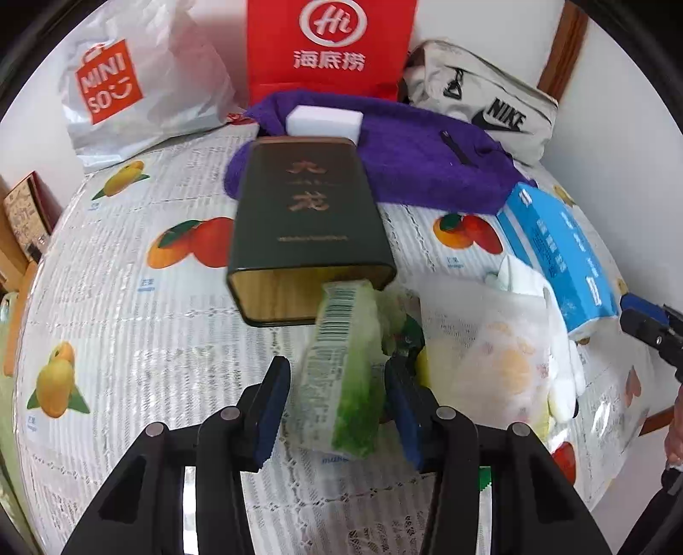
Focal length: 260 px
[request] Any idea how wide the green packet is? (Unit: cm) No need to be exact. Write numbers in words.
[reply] three centimetres
